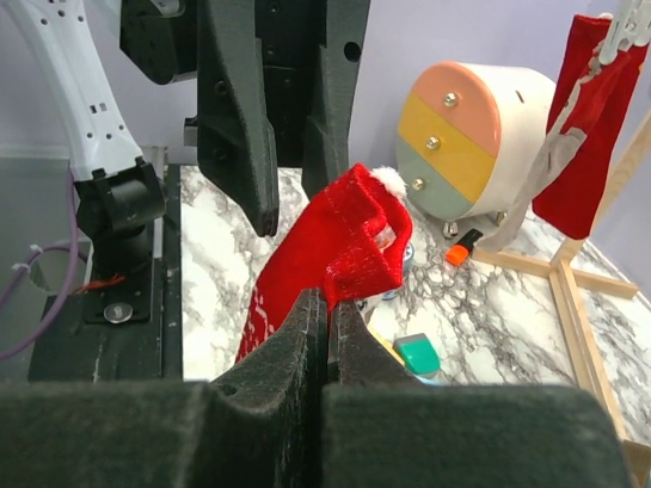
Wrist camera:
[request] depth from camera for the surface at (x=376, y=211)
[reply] about 14.5 centimetres
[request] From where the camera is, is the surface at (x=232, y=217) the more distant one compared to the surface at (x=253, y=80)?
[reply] yes
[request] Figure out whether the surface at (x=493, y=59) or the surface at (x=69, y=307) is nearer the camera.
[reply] the surface at (x=69, y=307)
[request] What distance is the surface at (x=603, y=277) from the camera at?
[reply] about 72.5 centimetres
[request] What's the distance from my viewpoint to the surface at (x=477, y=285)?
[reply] about 69.4 centimetres
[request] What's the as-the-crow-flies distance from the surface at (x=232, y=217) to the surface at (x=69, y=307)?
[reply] about 25.8 centimetres
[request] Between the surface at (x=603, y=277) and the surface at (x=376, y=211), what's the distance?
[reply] about 72.5 centimetres
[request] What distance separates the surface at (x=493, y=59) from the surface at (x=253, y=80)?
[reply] about 81.1 centimetres
